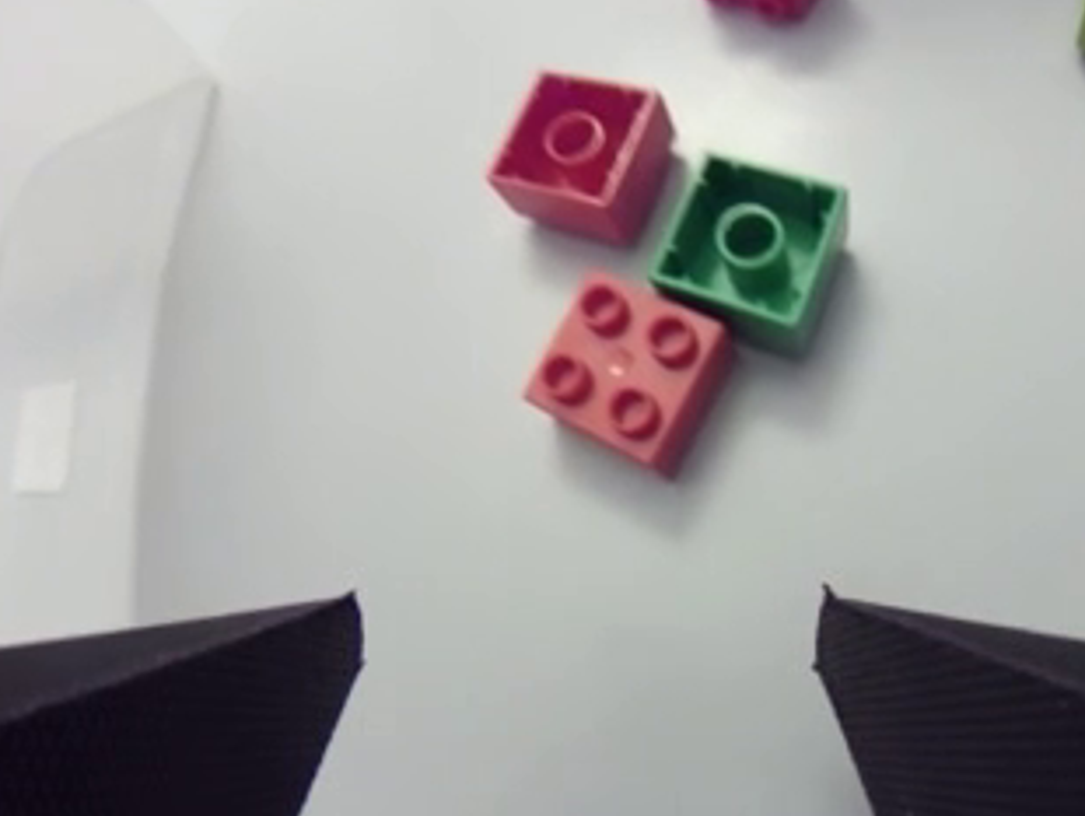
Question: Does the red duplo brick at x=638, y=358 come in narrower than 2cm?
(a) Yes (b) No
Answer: b

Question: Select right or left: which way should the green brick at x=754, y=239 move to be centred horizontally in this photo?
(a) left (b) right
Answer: a

